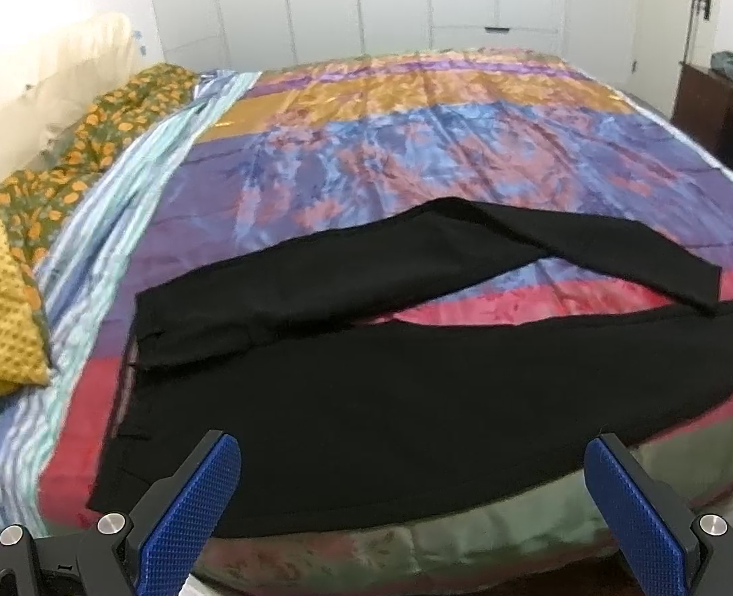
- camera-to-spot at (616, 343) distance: 15.5 inches.
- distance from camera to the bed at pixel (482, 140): 31.3 inches.
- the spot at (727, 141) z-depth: 52.7 inches.
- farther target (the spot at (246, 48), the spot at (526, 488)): The spot at (246, 48).
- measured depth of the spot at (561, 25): 77.1 inches.
